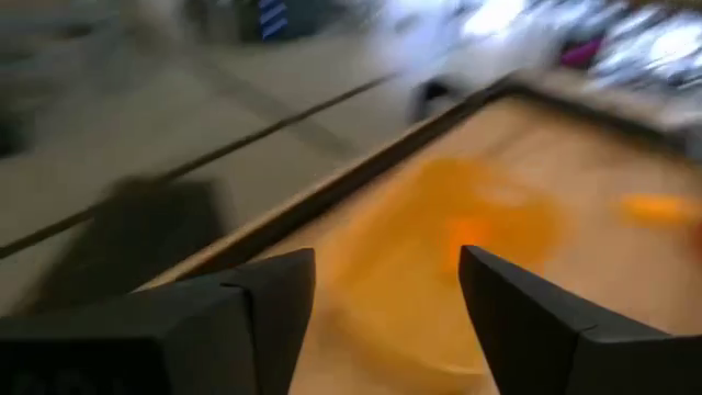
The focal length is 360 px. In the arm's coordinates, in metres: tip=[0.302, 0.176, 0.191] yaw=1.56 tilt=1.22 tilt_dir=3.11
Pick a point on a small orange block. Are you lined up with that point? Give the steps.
Small orange block: at (657, 209)
Going straight down, the gripper lands: below the image
Error right in the image ~ 0.342 m
Error up in the image ~ 0.228 m
Image right, in the arm's axes = (cos(yaw), sin(yaw)) = (cos(1.56), sin(1.56)) = (0.011, 1.000)
Image up, in the arm's axes = (-sin(yaw), cos(yaw)) = (-1.000, 0.011)
Move = error right * image right + error up * image up = 0.342 * (0.011, 1.000) + 0.228 * (-1.000, 0.011) = (-0.224, 0.345) m
Goal = tip + move = (0.302, 0.176) + (-0.224, 0.345) = (0.078, 0.521) m
Length of the move = sqrt((-0.224)**2 + 0.345**2) = 0.411 m
Lined up (within 0.02 m)? 0.411 >= 0.02, so no
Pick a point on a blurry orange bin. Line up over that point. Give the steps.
Blurry orange bin: at (406, 263)
Going straight down, the gripper lands: below the image
Error right in the image ~ 0.048 m
Error up in the image ~ 0.156 m
Image right, in the arm's axes = (cos(yaw), sin(yaw)) = (cos(1.56), sin(1.56)) = (0.011, 1.000)
Image up, in the arm's axes = (-sin(yaw), cos(yaw)) = (-1.000, 0.011)
Move = error right * image right + error up * image up = 0.048 * (0.011, 1.000) + 0.156 * (-1.000, 0.011) = (-0.155, 0.050) m
Goal = tip + move = (0.302, 0.176) + (-0.155, 0.050) = (0.147, 0.226) m
Length of the move = sqrt((-0.155)**2 + 0.050**2) = 0.163 m
Lined up to begin with (within 0.02 m)? 0.163 >= 0.02, so no
